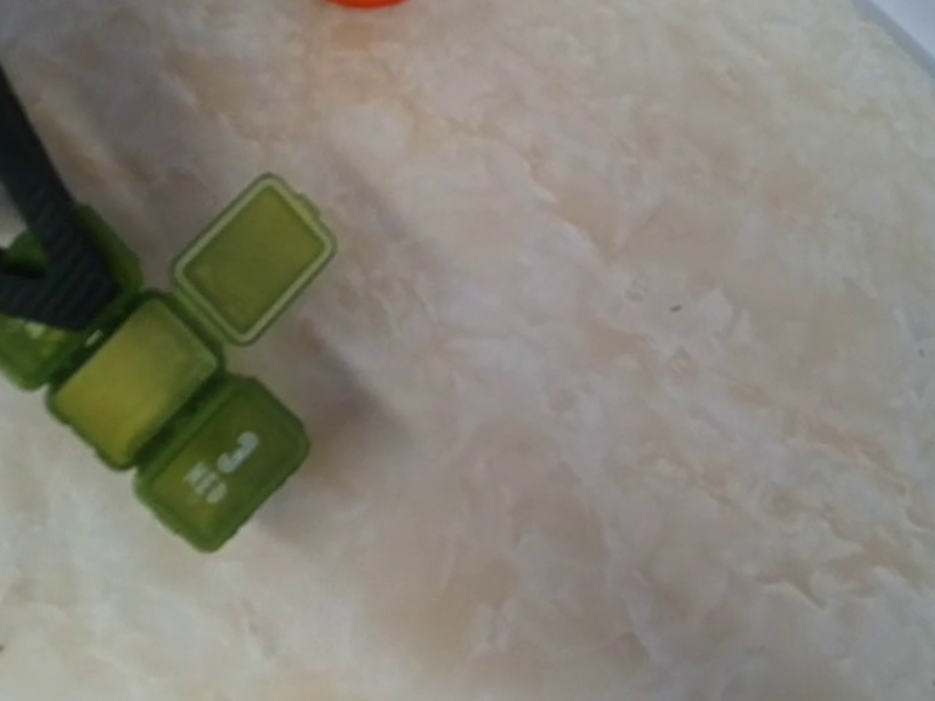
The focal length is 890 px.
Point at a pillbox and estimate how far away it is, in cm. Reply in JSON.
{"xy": [144, 390], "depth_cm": 20.4}
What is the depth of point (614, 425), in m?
0.292
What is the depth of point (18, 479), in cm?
23.7
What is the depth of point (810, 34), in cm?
38.9
